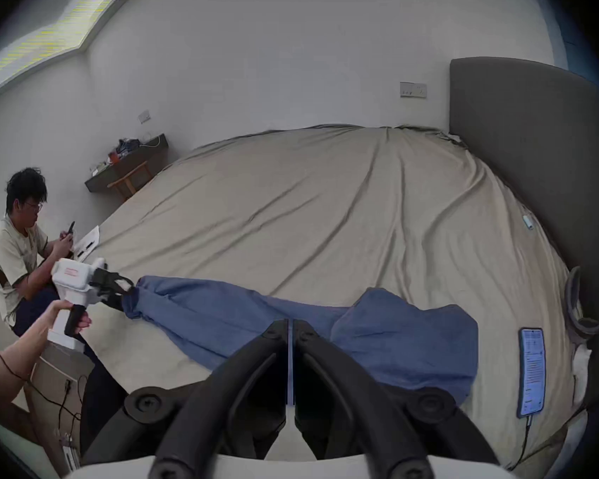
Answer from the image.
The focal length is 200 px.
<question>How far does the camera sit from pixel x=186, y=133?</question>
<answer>Its depth is about 1.370 m.</answer>
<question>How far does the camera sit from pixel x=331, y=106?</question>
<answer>Its depth is about 1.083 m.</answer>
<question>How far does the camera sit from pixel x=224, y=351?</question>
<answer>Its depth is about 0.258 m.</answer>
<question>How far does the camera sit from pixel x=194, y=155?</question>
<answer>Its depth is about 1.261 m.</answer>
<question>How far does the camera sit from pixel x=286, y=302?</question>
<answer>Its depth is about 0.310 m.</answer>
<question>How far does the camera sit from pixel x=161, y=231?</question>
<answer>Its depth is about 0.559 m.</answer>
